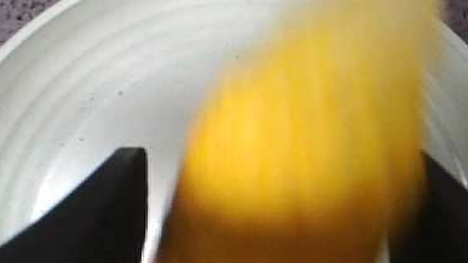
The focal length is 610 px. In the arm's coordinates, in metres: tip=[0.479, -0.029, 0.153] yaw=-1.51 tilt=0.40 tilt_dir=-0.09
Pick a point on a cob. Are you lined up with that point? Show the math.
Cob: at (304, 168)
Spot straight below the gripper: (273, 194)
Offset right in the image ≈ 0.003 m
Offset up in the image ≈ 0.008 m
Image right, in the arm's axes = (cos(yaw), sin(yaw)) = (cos(-1.51), sin(-1.51)) = (0.061, -0.998)
Image up, in the arm's axes = (-sin(yaw), cos(yaw)) = (0.998, 0.061)
Move = offset right × image right + offset up × image up = 0.003 × (0.061, -0.998) + 0.008 × (0.998, 0.061) = (0.008, -0.003) m
Goal = tip + move = (0.479, -0.029) + (0.008, -0.003) = (0.487, -0.032) m
Length of the move = √(0.008² + (-0.003)²) = 0.009 m
Lined up (within 0.02 m)? 0.009 < 0.02, so yes
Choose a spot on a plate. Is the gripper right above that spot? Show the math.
Plate: at (114, 68)
Spot straight below the gripper: (273, 194)
Offset right in the image ≈ -0.045 m
Offset up in the image ≈ 0.022 m
Image right, in the arm's axes = (cos(yaw), sin(yaw)) = (cos(-1.51), sin(-1.51)) = (0.061, -0.998)
Image up, in the arm's axes = (-sin(yaw), cos(yaw)) = (0.998, 0.061)
Move = offset right × image right + offset up × image up = -0.045 × (0.061, -0.998) + 0.022 × (0.998, 0.061) = (0.019, 0.046) m
Goal = tip + move = (0.479, -0.029) + (0.019, 0.046) = (0.498, 0.017) m
Length of the move = √(0.019² + 0.046²) = 0.050 m
Lined up (within 0.02 m)? 0.050 ≥ 0.02, so no
